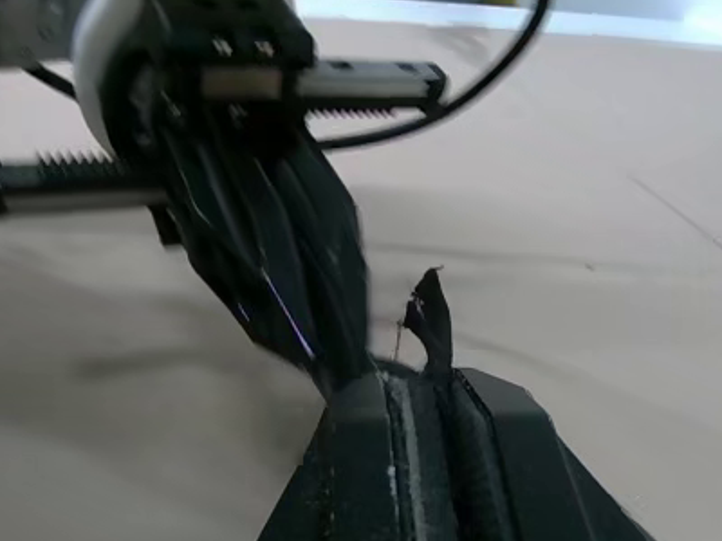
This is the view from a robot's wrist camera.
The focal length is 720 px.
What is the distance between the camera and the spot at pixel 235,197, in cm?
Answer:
It's about 16.4 cm away.
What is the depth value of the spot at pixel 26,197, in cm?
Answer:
16.7 cm, roughly.
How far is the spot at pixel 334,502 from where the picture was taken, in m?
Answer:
Somewhere near 0.064 m.
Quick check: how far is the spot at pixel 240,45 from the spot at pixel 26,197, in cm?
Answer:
About 6.1 cm, straight-line.
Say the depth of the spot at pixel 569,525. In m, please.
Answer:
Its depth is about 0.062 m.
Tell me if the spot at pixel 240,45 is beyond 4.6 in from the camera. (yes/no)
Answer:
yes
